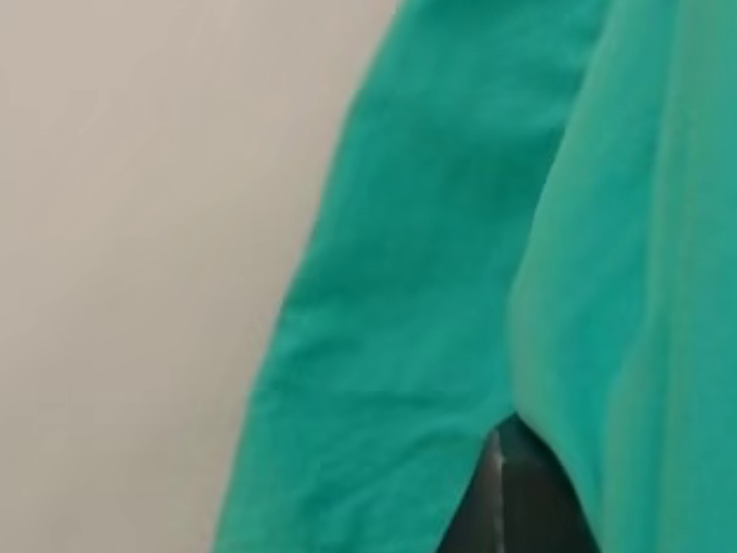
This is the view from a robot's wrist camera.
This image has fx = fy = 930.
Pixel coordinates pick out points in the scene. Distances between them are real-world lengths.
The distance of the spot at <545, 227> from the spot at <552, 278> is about 0.8 cm.
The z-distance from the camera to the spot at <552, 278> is 8.9 cm.
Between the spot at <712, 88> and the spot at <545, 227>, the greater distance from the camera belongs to the spot at <545, 227>.
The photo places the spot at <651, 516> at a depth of 6.3 cm.
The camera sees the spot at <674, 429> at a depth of 6.2 cm.
